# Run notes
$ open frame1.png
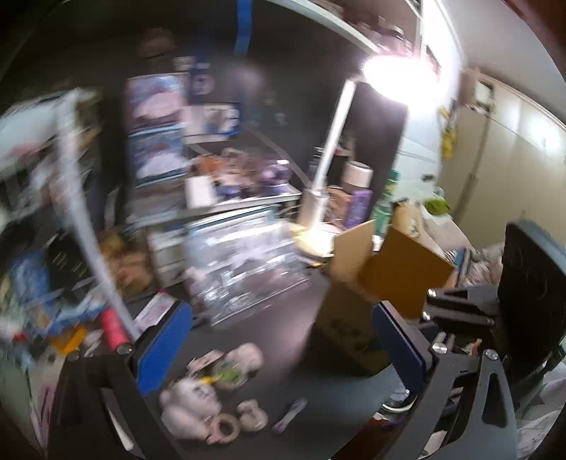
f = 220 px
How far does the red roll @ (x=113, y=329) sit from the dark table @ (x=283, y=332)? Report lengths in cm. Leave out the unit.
29.6
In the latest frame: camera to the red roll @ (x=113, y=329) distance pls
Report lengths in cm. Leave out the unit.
25.1
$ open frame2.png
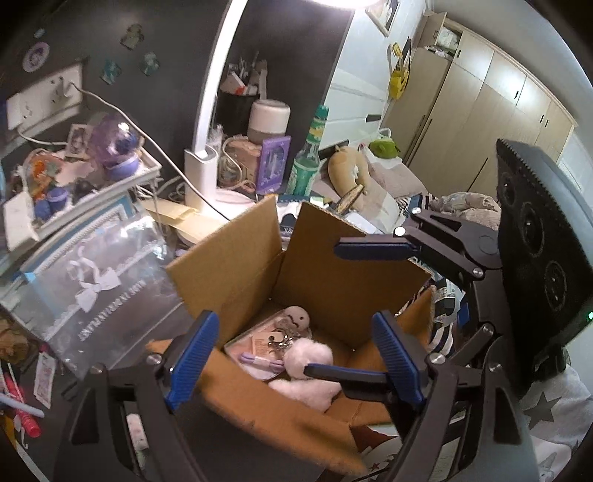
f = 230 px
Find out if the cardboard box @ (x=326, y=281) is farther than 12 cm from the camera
yes
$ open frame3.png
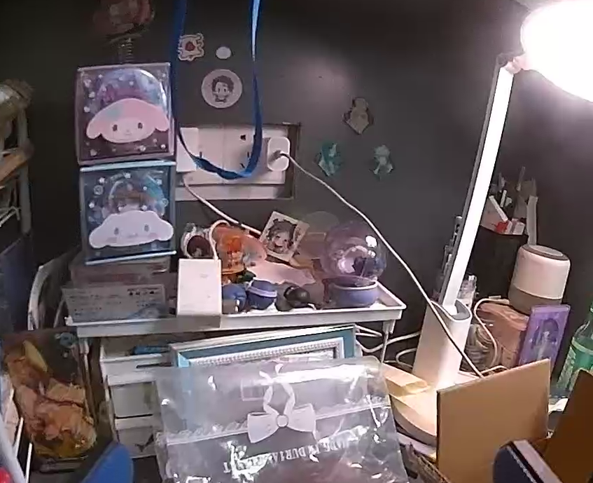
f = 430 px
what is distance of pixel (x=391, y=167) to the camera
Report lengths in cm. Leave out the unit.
61.5
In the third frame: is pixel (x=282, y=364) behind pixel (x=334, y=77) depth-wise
no
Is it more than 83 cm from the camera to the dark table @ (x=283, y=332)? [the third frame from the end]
no
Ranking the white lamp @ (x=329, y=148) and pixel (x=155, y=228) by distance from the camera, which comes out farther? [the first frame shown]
white lamp @ (x=329, y=148)
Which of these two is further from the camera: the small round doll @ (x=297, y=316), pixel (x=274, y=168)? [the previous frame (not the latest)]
pixel (x=274, y=168)
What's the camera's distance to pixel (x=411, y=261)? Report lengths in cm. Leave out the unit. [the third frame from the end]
33.9
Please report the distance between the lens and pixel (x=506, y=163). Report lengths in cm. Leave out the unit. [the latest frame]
67.6
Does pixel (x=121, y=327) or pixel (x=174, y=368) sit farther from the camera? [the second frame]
pixel (x=121, y=327)
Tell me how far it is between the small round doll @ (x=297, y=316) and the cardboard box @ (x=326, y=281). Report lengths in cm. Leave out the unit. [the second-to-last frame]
5.9
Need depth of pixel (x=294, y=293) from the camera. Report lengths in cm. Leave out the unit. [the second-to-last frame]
30.2
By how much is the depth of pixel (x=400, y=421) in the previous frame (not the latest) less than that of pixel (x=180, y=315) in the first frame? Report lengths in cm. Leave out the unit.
2.6
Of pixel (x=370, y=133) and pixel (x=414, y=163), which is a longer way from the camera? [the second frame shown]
pixel (x=414, y=163)
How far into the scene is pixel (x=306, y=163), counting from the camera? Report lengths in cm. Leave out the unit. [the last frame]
56.9
